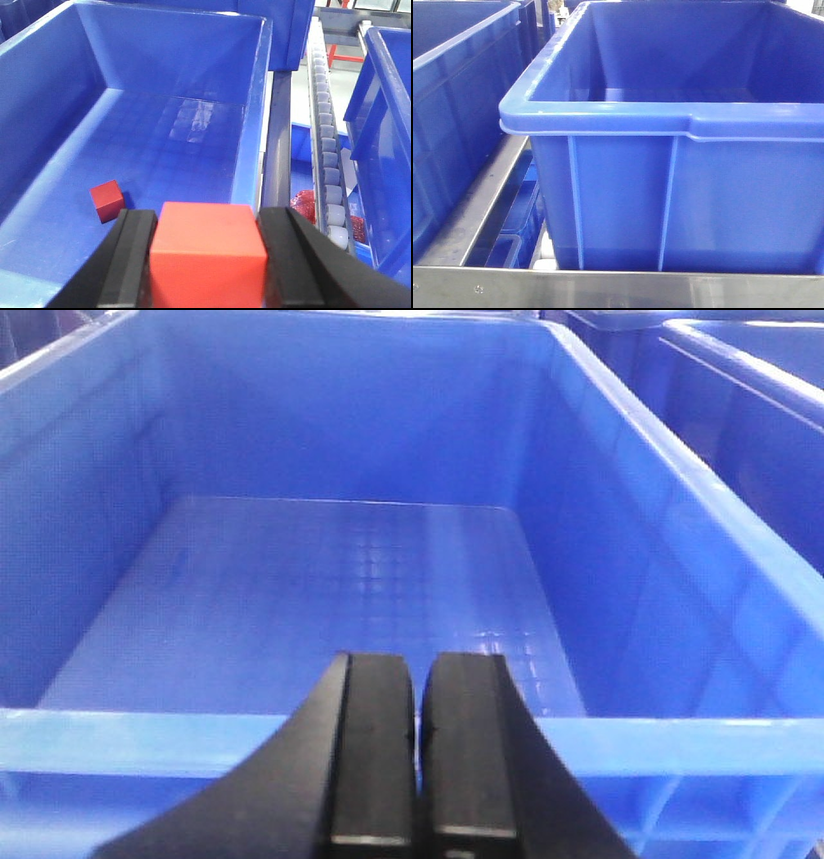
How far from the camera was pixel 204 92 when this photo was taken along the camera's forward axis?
60.9cm

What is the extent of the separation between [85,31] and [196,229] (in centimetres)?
57.4

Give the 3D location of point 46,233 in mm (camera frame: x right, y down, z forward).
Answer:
(-202, 116, 409)

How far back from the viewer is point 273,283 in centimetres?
8.2

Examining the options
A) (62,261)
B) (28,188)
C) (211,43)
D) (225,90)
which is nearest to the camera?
(62,261)

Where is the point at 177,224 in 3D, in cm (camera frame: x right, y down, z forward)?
(-0.9, 2.5, 10.0)

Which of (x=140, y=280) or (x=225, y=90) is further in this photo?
(x=225, y=90)

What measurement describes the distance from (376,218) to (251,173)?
0.235m

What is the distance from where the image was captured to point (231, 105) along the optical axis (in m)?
0.609

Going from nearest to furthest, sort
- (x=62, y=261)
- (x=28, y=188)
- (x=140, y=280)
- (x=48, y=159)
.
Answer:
(x=140, y=280) < (x=62, y=261) < (x=28, y=188) < (x=48, y=159)

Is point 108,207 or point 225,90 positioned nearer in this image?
point 108,207

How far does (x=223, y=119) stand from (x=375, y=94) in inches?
9.62

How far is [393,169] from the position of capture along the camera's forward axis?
379 millimetres

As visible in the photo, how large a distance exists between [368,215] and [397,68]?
0.258 m

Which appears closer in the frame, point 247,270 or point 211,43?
point 247,270

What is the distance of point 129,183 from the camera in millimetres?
470

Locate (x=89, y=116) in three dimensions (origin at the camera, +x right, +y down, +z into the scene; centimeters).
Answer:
(-21.3, -5.0, 58.4)

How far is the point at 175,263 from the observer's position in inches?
3.46

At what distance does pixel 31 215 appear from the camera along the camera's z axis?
42.8 cm

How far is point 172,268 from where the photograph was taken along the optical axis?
3.49 inches

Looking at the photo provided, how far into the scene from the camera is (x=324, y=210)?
0.469 meters

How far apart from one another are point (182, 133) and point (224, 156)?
91 millimetres

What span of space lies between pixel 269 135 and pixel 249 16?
197 millimetres
